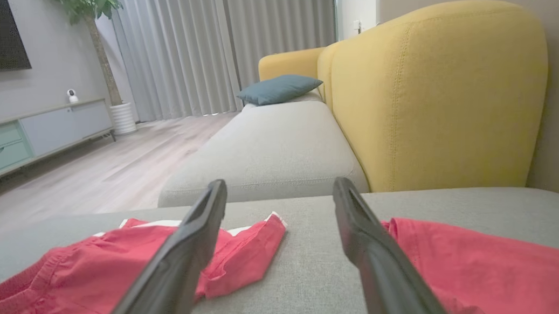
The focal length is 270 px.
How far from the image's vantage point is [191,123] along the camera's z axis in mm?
3428

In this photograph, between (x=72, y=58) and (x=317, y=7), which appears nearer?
(x=72, y=58)

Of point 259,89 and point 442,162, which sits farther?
point 259,89

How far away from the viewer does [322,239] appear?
13.54 inches

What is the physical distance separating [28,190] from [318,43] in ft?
11.02

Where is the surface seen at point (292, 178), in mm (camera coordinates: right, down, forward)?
(31, 52, 653)

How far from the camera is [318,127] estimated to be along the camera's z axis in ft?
3.25

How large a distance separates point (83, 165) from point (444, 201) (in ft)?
8.73

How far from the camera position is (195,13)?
3521mm

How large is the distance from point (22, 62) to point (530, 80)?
132.75 inches

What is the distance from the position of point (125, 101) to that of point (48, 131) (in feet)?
5.28

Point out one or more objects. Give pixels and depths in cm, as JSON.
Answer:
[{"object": "shorts", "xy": [92, 269], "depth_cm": 27.7}]

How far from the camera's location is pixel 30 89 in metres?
2.41

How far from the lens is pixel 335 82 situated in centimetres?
139.7

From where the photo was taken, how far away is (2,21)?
2131 mm

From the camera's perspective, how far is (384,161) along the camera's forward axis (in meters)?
0.59

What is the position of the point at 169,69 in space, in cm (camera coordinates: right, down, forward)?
(-156.8, -125.0, 379.3)

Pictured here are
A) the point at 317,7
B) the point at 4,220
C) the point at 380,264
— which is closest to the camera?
the point at 380,264
